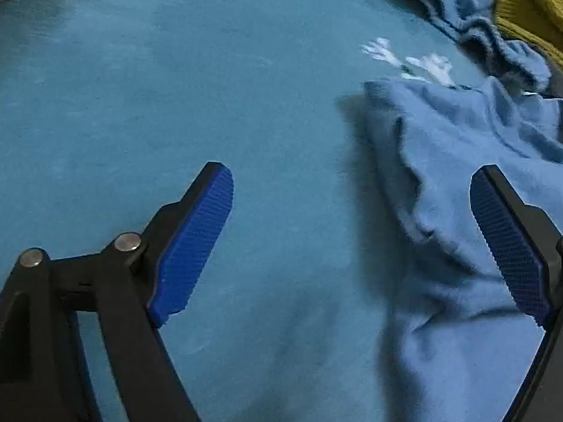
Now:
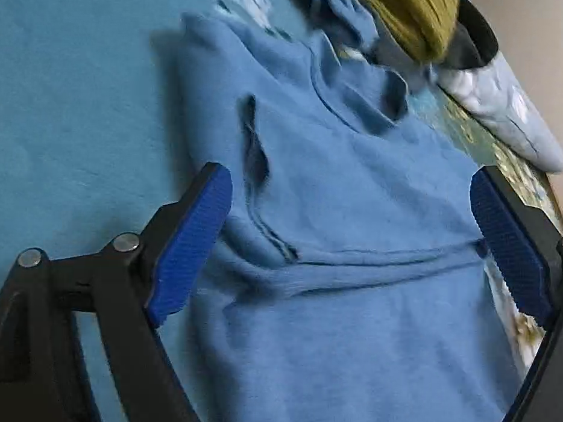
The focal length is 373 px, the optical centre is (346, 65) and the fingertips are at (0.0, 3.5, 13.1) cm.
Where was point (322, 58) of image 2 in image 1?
[495, 99]
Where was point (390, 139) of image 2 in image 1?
out of view
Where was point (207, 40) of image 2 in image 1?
[387, 100]
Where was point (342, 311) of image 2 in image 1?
[528, 327]
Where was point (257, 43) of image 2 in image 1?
[432, 95]
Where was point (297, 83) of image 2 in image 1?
[475, 127]
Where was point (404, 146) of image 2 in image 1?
out of view
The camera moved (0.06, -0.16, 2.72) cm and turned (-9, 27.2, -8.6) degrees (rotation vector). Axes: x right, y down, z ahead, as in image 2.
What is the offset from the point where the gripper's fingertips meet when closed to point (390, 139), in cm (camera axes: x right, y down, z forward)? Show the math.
Match in image 1: out of view, so can't triangulate
Depth ≈ 29.9 cm
Right of the camera ≈ 3.5 cm
Down from the camera ≈ 6.1 cm
From the fingertips = (right, down, depth) − fingertips = (3.5, 6.1, 29.9) − (0.0, 3.5, 13.1) = (3.5, 2.6, 16.8) cm
Between the fingers? no
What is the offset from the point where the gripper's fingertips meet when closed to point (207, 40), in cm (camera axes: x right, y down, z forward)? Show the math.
Match in image 1: (387, 100)
Lens distortion: too large to triangulate
Depth ≈ 17.5 cm
Right of the camera ≈ -6.9 cm
Down from the camera ≈ -1.2 cm
From the fingertips = (right, down, depth) − fingertips = (-6.9, -1.2, 17.5) − (0.0, 3.5, 13.1) = (-6.9, -4.7, 4.4) cm
Between the fingers? no
